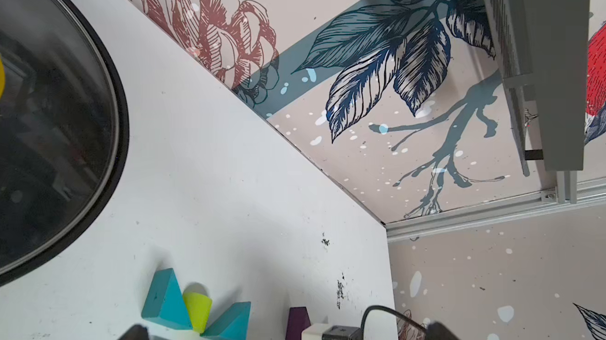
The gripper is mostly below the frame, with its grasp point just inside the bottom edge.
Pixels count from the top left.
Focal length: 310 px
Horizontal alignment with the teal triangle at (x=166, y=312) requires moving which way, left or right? Pretty sure it's left.
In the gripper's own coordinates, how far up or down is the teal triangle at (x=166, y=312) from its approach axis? Go 5.8 in down.
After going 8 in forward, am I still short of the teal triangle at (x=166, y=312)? No
